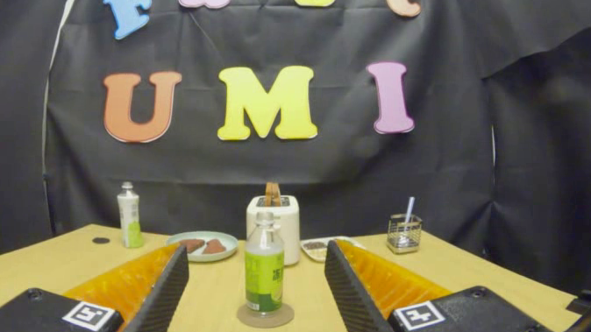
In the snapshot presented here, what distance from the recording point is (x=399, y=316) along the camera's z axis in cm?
7.3

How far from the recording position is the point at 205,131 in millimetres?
909

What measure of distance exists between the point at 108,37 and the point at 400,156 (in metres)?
1.274

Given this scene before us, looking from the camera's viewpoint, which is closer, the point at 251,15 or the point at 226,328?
the point at 226,328

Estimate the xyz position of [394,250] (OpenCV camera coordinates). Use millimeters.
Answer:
(262, 257, 681)

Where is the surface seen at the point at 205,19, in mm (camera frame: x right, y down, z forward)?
(-334, -639, 904)

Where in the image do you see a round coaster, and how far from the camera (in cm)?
(265, 321), 37.5 cm

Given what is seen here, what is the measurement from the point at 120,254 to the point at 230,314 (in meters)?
0.395

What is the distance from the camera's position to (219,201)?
2.949 feet

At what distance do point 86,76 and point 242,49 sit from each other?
2.104ft

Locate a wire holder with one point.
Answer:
(404, 234)

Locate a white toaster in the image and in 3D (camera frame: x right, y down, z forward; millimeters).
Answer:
(287, 223), at (-16, 149, 620)

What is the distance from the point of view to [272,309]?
1.284ft

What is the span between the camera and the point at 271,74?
0.944 metres

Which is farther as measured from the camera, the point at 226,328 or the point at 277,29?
the point at 277,29

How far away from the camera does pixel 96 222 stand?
850 mm

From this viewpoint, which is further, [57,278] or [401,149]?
[401,149]

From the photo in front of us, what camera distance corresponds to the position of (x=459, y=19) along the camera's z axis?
0.981 meters

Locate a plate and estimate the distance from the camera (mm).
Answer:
(202,245), 708 mm

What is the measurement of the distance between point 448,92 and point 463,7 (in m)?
0.545

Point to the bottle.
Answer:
[265,272]

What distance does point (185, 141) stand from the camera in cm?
89.8
